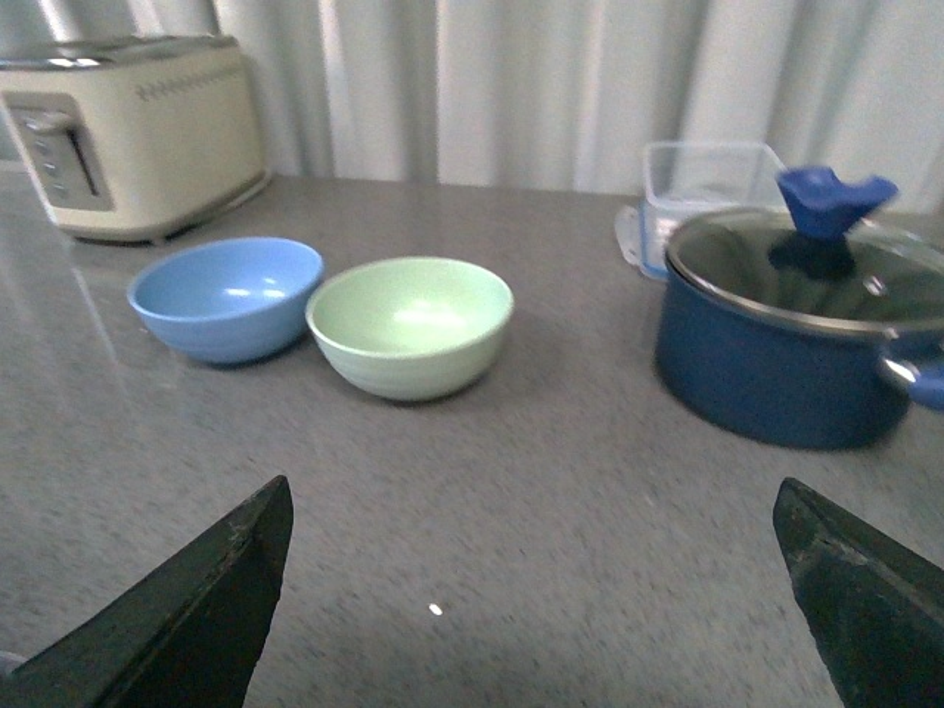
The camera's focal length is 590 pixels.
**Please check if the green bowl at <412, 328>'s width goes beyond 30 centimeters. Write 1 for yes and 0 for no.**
0

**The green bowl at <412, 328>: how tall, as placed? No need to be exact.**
6 centimeters.

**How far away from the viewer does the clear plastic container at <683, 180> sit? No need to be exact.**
70 centimeters.

